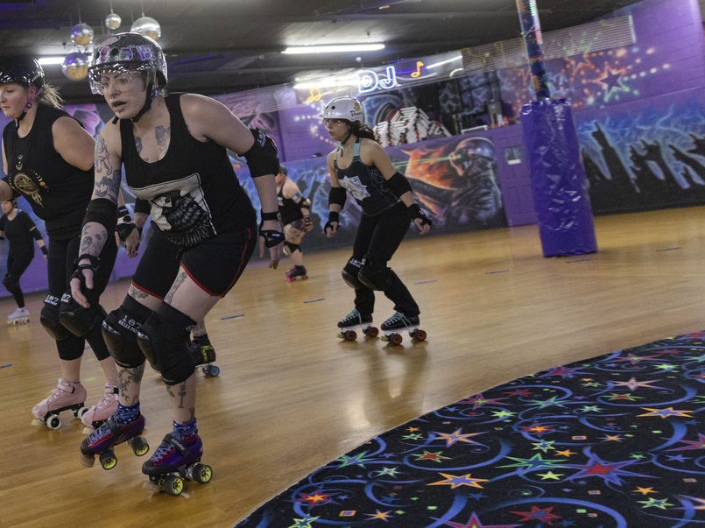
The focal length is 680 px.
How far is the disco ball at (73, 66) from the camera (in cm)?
731.8
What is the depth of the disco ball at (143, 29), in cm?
716.4
